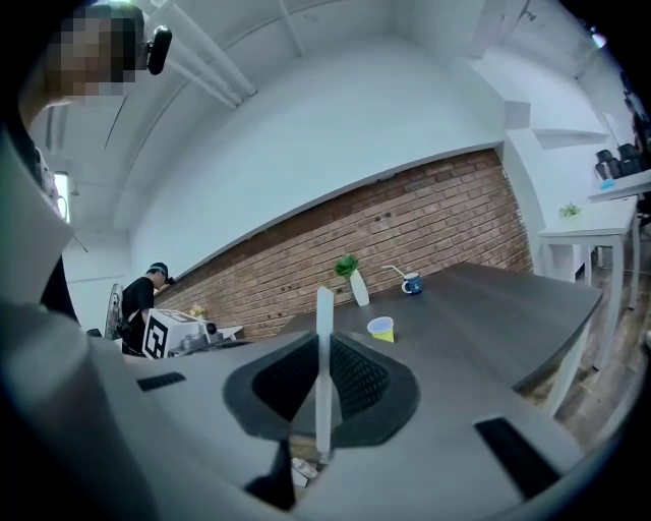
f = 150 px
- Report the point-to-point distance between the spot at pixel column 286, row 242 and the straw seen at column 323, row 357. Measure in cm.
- 103.8 cm
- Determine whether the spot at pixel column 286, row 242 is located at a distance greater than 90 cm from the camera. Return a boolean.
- True
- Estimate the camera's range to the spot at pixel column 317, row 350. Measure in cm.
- 10.1 cm
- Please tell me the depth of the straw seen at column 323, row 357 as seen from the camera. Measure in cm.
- 10.1 cm
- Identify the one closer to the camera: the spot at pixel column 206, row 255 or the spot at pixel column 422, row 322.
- The spot at pixel column 422, row 322
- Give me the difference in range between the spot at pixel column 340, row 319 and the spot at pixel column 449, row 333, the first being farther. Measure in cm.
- 42.2 cm
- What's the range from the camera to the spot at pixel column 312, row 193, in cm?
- 88.7 cm
